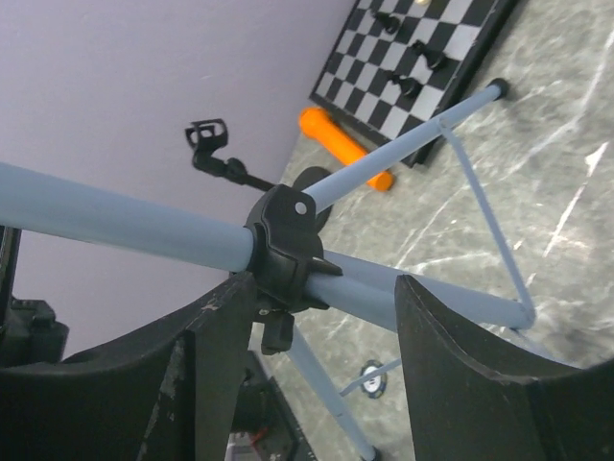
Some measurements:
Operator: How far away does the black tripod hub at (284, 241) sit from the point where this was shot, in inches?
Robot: 6.6
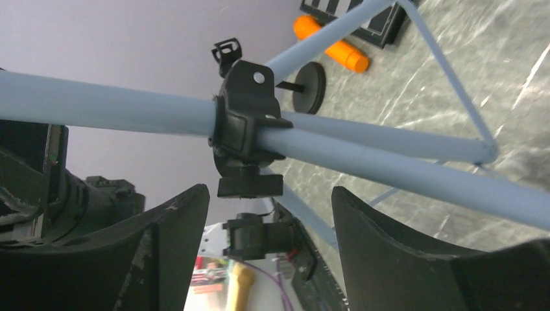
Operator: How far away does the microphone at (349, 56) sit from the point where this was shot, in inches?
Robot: 16.7
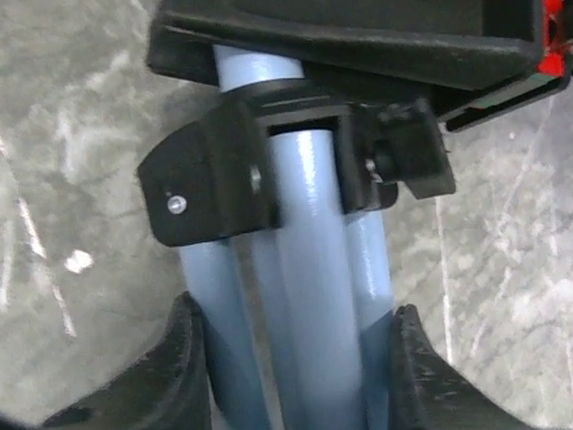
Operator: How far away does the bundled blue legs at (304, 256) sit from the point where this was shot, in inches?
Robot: 4.4
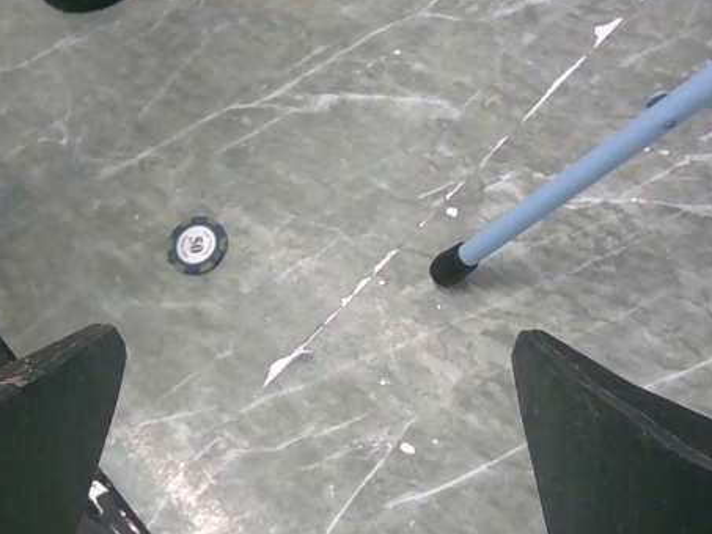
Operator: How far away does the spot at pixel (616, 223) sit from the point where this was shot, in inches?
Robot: 15.7
